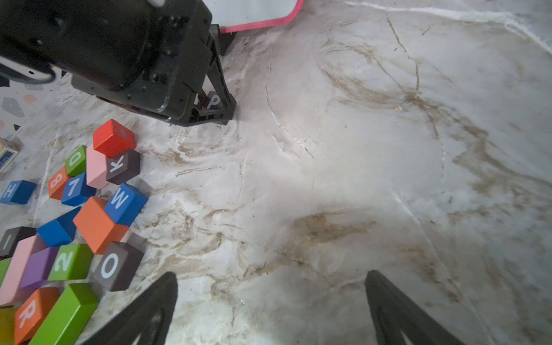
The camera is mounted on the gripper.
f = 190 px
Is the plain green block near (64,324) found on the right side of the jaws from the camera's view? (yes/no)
No
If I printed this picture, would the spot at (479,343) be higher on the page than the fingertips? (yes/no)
No
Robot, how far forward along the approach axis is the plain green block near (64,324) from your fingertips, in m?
0.025 m
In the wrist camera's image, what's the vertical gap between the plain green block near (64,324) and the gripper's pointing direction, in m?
0.085 m down
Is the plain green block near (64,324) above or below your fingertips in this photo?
Below
